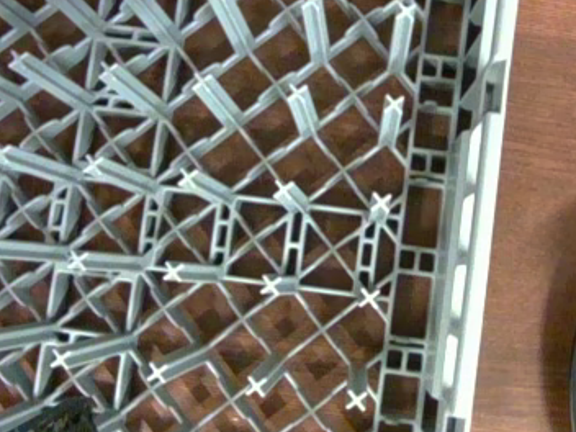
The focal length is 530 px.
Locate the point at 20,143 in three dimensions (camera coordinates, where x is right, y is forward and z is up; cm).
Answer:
(-18.8, 40.7, 5.1)

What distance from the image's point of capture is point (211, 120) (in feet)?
1.278

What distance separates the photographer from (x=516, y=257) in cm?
35.7

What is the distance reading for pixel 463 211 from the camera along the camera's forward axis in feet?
0.961

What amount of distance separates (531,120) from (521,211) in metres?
0.067

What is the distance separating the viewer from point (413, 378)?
344 millimetres

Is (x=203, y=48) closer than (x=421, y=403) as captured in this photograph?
No

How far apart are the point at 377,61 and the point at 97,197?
0.721 feet

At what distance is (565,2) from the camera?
0.373 metres

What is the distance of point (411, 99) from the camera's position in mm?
364

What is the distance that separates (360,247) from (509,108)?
5.87 inches

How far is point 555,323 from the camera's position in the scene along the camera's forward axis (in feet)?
1.141

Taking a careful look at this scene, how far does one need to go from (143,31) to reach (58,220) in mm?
145

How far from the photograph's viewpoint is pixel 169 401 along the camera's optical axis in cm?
36.7

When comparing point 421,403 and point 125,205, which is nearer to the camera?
point 421,403

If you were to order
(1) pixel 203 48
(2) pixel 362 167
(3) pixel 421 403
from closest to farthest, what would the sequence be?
(3) pixel 421 403 < (2) pixel 362 167 < (1) pixel 203 48

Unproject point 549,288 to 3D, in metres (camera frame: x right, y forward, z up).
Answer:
(0.183, 0.351, -0.051)

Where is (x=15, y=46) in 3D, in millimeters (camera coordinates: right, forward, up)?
(-193, 413, 121)

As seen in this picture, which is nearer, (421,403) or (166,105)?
(421,403)

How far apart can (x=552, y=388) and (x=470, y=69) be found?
0.229 meters

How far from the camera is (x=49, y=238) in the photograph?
38.8 centimetres

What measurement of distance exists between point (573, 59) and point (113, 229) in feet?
1.147

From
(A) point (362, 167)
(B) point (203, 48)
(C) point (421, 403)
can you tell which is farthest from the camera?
(B) point (203, 48)
